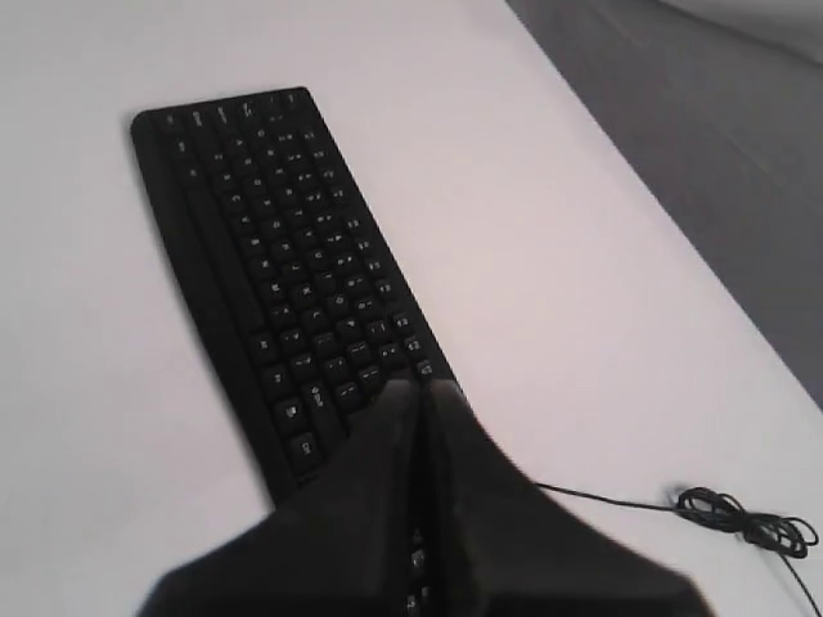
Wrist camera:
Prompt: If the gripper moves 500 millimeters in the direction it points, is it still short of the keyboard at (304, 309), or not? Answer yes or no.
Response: no

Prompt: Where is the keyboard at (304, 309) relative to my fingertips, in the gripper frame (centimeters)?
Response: Move the gripper 7.1 centimeters to the left, 9.4 centimeters down and 29.9 centimeters forward.

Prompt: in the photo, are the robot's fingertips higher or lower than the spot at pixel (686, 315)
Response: The robot's fingertips are lower in the photo.

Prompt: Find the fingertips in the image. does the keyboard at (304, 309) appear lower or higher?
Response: In the image, the keyboard at (304, 309) appears higher than the fingertips.

